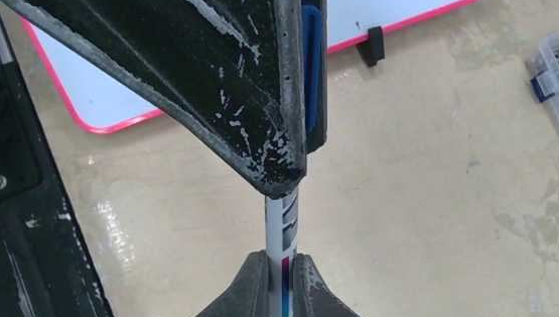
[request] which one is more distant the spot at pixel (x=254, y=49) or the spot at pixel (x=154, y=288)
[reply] spot at pixel (x=154, y=288)
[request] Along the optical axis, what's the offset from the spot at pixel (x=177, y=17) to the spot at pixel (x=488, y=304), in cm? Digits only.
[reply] 30.1
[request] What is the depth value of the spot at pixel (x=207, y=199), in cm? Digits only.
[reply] 41.6
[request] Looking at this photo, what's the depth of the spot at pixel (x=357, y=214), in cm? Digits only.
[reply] 41.2
